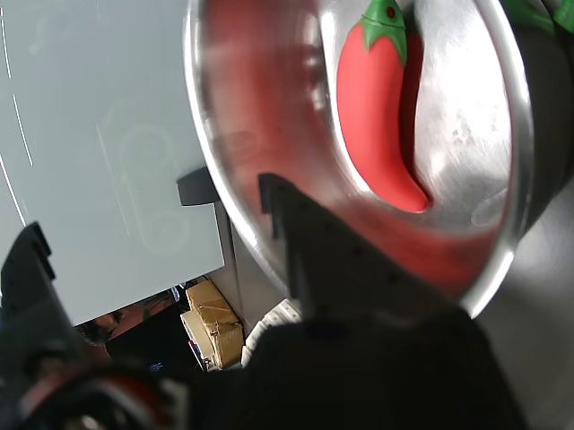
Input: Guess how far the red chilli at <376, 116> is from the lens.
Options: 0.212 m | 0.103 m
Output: 0.212 m
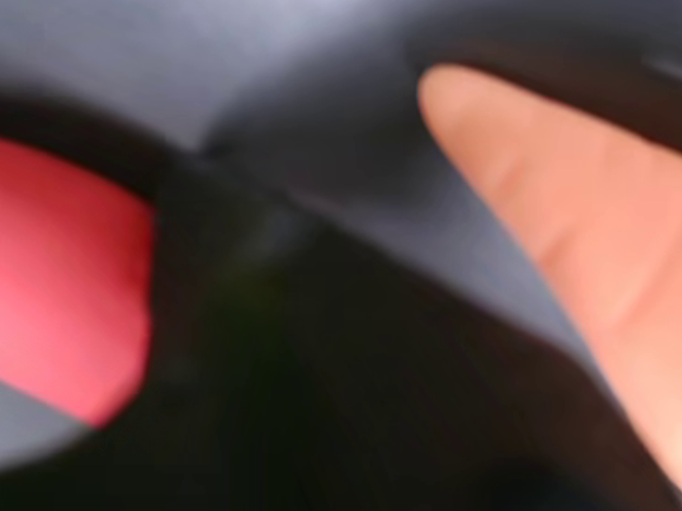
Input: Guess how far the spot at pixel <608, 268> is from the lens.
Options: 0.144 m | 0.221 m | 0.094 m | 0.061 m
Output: 0.094 m
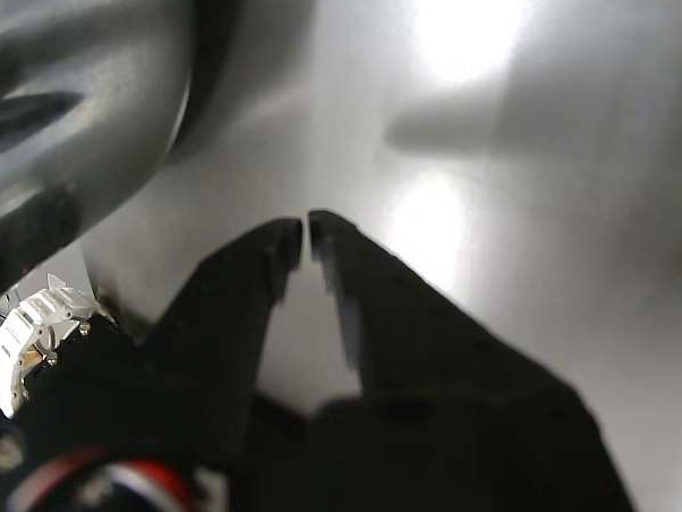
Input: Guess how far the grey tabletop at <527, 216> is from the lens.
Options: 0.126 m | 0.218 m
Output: 0.126 m
